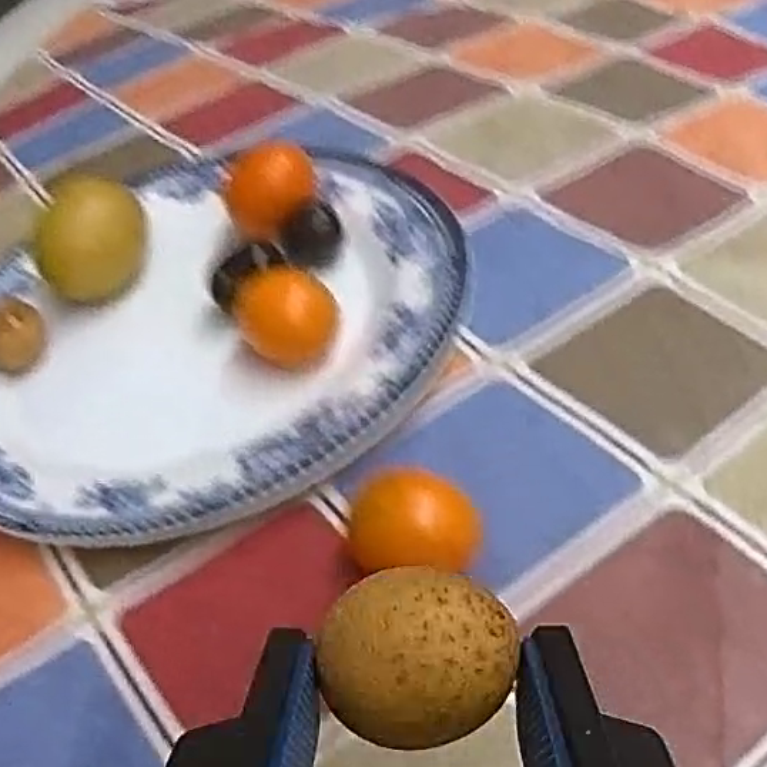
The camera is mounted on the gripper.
Query: A time-of-flight sensor at the camera times light round trips. Which gives the shorter round trip: the orange at (407, 519) or the dark fruit at (312, 230)?
Result: the orange
Query: Trimming the image upward from its lower edge, which of the dark fruit at (312, 230) or the yellow-green fruit at (415, 655) is the last to be trimmed off?
Result: the dark fruit
Query: Using the usual image convention with the origin at the top-left corner, which has a greater row index: the orange at (407, 519) or the dark fruit at (312, 230)?
Result: the orange
Query: Is the claim 'the orange at (407, 519) is nearer the camera than the yellow-green fruit at (415, 655)' true?
Result: no
